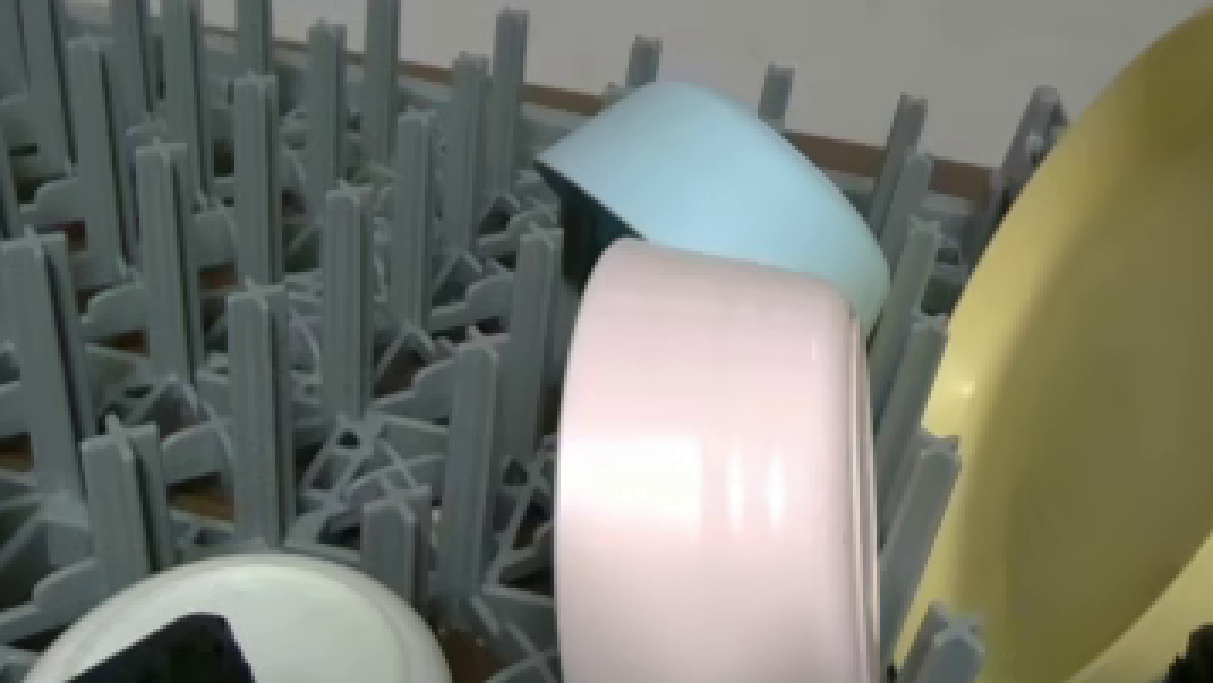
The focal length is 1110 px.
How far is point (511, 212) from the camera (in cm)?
46.1
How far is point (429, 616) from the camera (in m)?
0.288
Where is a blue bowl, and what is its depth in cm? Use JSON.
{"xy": [722, 202], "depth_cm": 29.0}
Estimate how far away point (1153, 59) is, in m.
0.299
